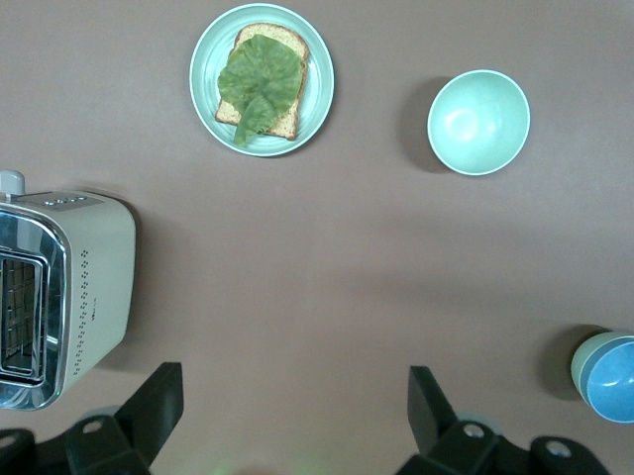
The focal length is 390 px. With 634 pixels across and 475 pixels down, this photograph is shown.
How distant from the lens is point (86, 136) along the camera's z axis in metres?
0.567

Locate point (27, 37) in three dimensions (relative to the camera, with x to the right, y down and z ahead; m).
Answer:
(-0.414, -0.289, 0.540)

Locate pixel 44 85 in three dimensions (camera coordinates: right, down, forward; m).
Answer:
(-0.401, -0.227, 0.553)

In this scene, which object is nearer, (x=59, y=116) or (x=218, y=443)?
(x=59, y=116)

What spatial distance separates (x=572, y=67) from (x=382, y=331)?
0.476 metres

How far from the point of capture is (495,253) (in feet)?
1.956

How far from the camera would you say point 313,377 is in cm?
64.3

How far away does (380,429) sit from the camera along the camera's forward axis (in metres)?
0.662

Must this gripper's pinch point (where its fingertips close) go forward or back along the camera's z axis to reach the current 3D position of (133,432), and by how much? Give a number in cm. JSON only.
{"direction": "back", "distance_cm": 5.0}

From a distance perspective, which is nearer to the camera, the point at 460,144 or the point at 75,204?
the point at 75,204

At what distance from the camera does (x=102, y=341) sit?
0.537m

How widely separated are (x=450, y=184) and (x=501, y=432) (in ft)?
1.453

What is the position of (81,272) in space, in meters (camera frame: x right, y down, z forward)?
(-0.282, 0.037, 0.451)

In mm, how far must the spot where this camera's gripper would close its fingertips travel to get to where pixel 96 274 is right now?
420

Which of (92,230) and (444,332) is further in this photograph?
(444,332)

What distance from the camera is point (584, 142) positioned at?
560mm

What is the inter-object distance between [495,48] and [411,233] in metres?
0.285

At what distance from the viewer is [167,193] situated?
1.914 feet

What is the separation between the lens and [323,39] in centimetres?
53.6

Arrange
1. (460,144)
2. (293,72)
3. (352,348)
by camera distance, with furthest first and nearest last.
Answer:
(352,348), (460,144), (293,72)

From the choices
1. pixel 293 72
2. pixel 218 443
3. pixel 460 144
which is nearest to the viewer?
pixel 293 72

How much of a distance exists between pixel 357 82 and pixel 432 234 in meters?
0.251

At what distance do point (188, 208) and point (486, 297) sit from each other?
48.9cm

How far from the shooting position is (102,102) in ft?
1.826

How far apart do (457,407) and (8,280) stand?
0.673 m

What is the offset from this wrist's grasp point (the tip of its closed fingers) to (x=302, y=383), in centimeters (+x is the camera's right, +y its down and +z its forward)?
(-1.9, 17.7, 48.2)

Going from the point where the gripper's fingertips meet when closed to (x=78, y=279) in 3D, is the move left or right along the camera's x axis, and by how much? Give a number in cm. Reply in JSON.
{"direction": "left", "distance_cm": 27.3}
